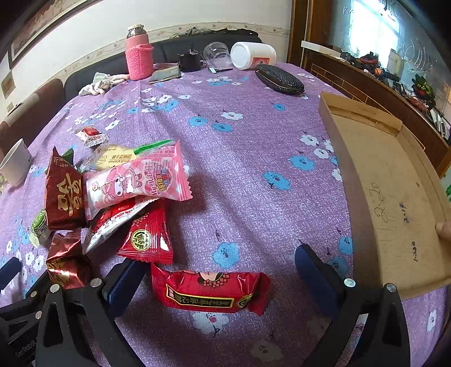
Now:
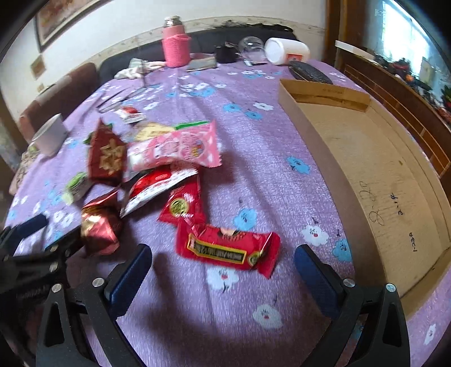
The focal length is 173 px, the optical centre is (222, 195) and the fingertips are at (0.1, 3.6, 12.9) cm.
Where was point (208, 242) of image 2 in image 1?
[189, 294]
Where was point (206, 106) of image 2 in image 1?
[169, 121]
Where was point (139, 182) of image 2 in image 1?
[102, 217]
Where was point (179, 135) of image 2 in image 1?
[141, 165]
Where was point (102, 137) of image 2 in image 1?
[58, 171]
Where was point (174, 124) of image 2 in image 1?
[136, 146]
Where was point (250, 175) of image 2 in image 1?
[225, 200]
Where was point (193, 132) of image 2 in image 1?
[156, 159]
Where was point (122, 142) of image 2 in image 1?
[80, 174]
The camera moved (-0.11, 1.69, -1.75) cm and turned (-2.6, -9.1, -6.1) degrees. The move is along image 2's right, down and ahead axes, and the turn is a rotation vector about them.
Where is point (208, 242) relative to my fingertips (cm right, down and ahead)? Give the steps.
Same point in image 1: (189, 294)
Lens distortion: too large to triangulate
Depth ~ 9.9 cm
Right of the camera = (x - centre x) * depth / focal length = (208 - 222) * 9.9 / 173 = -0.8 cm
Down from the camera = (y - centre y) * depth / focal length = (242 - 195) * 9.9 / 173 = 2.7 cm
Offset = (right, down, depth) - fingertips = (-0.8, 2.7, 9.9) - (0.1, 3.6, 12.9) = (-0.9, -0.9, -3.0) cm
Is that point where the fingertips would close? maybe
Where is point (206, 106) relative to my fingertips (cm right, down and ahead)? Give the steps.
Same point in image 1: (169, 121)
Lens distortion: too large to triangulate
Depth ~ 22.3 cm
Right of the camera ~ -2.4 cm
Down from the camera ~ -12.6 cm
Offset = (right, down, depth) - fingertips = (-2.4, -12.6, 22.3) - (0.1, 3.6, 12.9) = (-2.5, -16.2, 9.4) cm
Is that point where the fingertips would close? no
